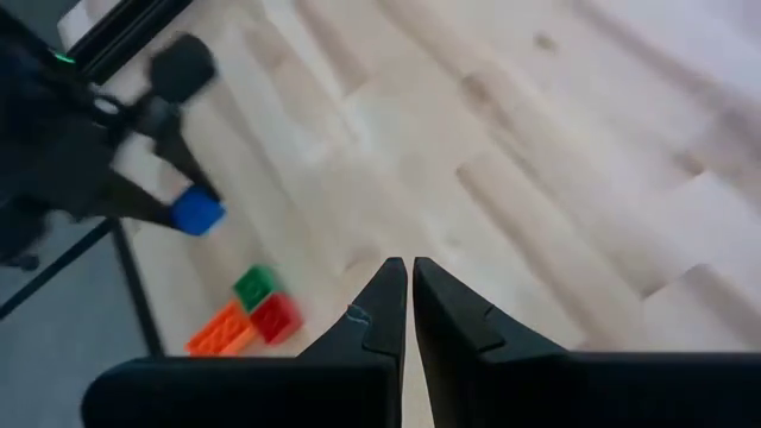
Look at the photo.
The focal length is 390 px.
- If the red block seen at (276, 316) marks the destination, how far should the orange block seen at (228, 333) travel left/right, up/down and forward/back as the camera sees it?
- Right: 0.044 m, up: 0.018 m, back: 0.011 m.
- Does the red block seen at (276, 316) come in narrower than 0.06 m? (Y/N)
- Y.
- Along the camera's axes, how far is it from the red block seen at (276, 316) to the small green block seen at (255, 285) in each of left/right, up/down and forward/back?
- Left: 0.022 m, up: 0.023 m, forward: 0.014 m.
